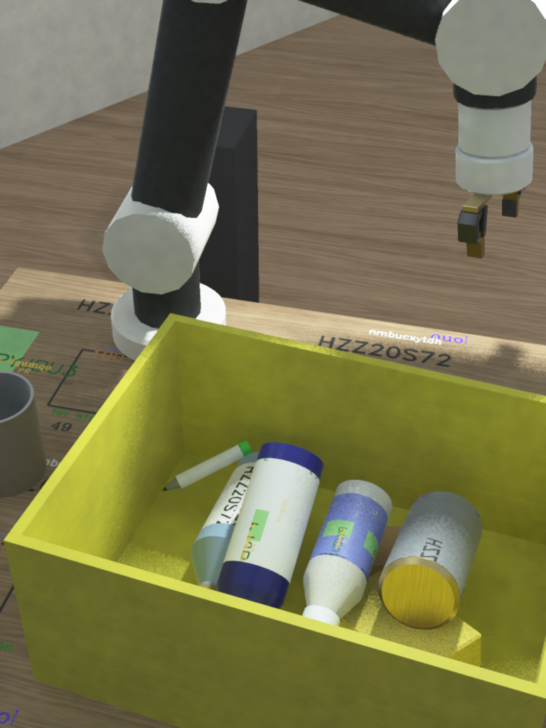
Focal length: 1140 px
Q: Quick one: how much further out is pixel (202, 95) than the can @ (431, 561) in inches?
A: 7.7 inches.
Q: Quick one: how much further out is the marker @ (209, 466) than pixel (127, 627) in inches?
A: 8.3 inches.
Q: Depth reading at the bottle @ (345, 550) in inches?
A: 36.3 inches.
